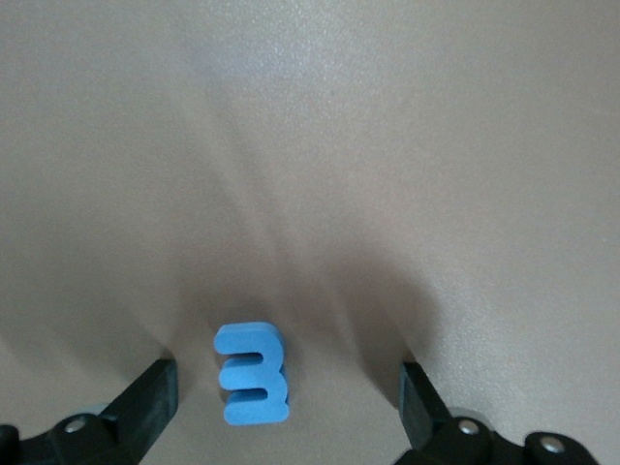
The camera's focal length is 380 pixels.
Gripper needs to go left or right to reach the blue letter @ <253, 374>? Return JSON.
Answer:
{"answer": "left"}
